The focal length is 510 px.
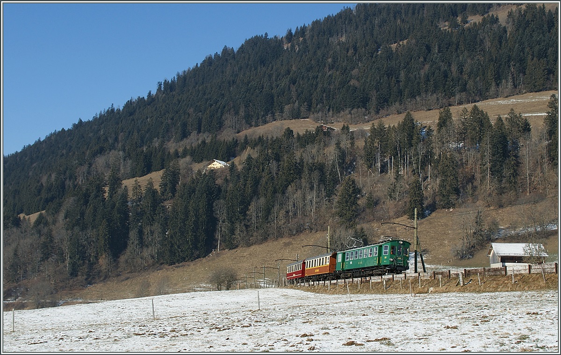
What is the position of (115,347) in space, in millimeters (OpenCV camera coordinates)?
(-6273, 6469, 19516)

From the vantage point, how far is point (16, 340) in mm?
24422

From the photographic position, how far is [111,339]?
22.2m

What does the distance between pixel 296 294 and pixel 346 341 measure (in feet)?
95.9

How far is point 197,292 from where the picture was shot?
197 feet

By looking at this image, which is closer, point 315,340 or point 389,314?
point 315,340

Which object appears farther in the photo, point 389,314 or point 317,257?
point 317,257

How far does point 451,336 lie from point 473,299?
10.7 meters

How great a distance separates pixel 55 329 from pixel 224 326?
456 inches

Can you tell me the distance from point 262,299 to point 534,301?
2379 centimetres

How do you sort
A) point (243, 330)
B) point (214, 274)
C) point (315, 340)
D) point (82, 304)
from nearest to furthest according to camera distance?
point (315, 340), point (243, 330), point (82, 304), point (214, 274)

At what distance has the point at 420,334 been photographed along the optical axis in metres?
17.7

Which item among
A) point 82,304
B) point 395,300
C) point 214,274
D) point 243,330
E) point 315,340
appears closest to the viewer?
point 315,340

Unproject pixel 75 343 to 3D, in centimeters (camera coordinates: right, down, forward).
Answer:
(-875, 707, 2192)

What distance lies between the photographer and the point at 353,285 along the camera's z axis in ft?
143

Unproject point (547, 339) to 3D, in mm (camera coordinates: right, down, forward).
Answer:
(8003, 4847, 15383)

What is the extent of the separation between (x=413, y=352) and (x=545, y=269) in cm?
1701

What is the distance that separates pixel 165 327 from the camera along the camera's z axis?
84.7ft

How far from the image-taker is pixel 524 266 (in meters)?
30.8

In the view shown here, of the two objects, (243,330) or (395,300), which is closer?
(243,330)

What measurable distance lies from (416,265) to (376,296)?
21.1 ft

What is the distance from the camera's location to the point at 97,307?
45375 millimetres

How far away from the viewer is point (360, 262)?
48344mm
